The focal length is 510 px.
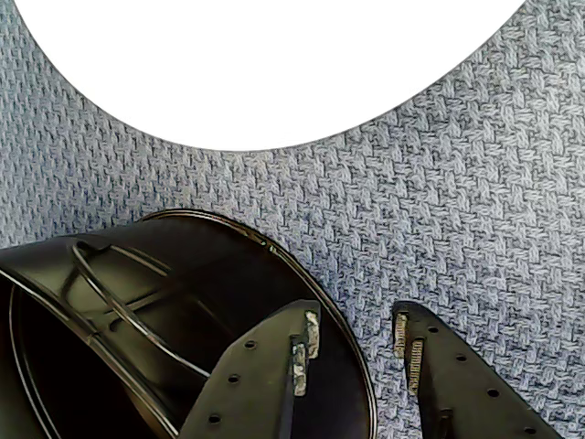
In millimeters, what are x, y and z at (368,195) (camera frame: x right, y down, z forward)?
(15, -8, 185)

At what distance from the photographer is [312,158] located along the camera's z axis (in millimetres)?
192

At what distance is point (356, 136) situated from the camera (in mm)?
180

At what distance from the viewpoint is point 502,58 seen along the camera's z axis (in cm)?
14.5

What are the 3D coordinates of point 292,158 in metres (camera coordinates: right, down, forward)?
(-0.015, -0.023, 0.197)

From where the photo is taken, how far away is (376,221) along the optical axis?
186 millimetres

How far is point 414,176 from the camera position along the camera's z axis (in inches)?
6.83

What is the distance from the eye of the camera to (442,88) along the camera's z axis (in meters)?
0.158

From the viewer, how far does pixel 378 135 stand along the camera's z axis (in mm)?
176

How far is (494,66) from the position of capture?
14.7 centimetres

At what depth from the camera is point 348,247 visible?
19.6 cm

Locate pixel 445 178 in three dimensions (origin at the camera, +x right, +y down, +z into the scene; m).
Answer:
(0.040, -0.013, 0.168)
